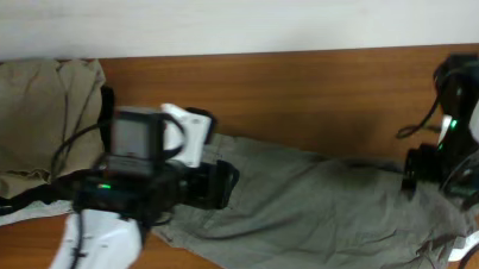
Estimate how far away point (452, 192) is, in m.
0.769
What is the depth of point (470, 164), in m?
0.723
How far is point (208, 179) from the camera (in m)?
0.718
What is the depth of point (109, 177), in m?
0.621
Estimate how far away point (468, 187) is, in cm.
75.7
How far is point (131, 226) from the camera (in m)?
0.552
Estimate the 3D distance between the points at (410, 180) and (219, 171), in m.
0.279
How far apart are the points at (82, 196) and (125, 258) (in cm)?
7.9
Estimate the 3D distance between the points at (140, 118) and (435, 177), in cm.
41.1
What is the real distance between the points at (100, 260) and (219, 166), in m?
0.267
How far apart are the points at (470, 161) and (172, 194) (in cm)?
38.9
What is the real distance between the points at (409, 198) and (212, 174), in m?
0.316
